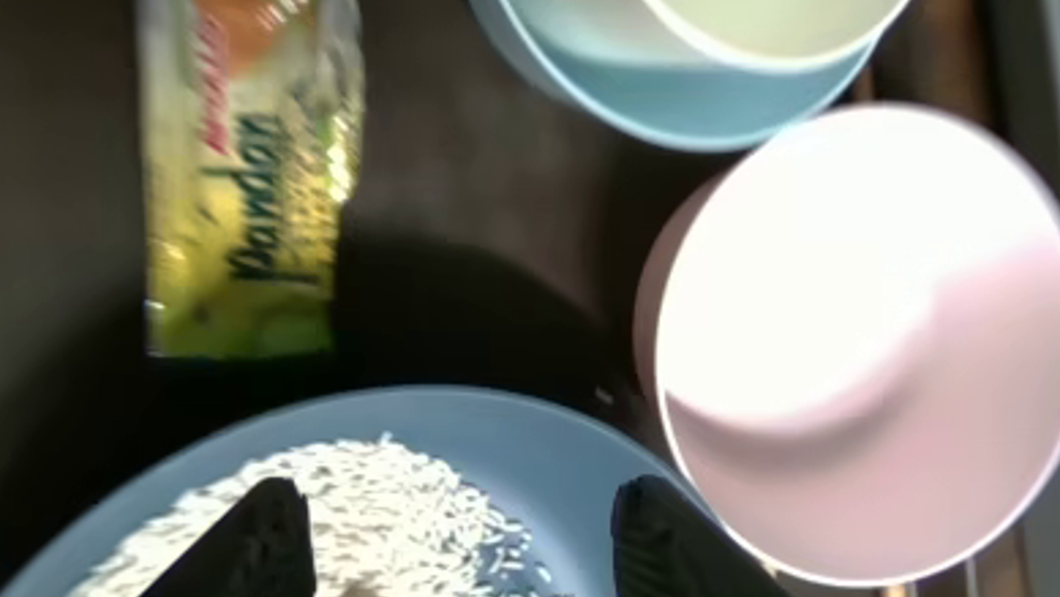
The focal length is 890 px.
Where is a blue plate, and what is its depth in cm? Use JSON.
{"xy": [64, 565], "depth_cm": 19.2}
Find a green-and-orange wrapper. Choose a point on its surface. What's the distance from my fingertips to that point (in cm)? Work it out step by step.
Where the fingertips would meet: at (445, 525), depth ≈ 9.5 cm
Green-and-orange wrapper: at (243, 64), depth ≈ 20.5 cm
Ahead = object depth - fingertip depth = 20.5 - 9.5 = 11.0 cm
Right of the fingertips ≈ -4.8 cm
Down from the fingertips ≈ -6.8 cm
Total distance = √(ahead² + right² + down²) = √(11.0² + (-4.8)² + (-6.8)²) = 13.8 cm
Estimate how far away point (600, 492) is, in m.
0.221
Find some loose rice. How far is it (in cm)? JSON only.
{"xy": [391, 535], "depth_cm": 22.9}
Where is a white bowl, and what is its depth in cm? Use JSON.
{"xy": [870, 347], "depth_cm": 27.0}
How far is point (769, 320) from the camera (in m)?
0.268
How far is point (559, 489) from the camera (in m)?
0.228
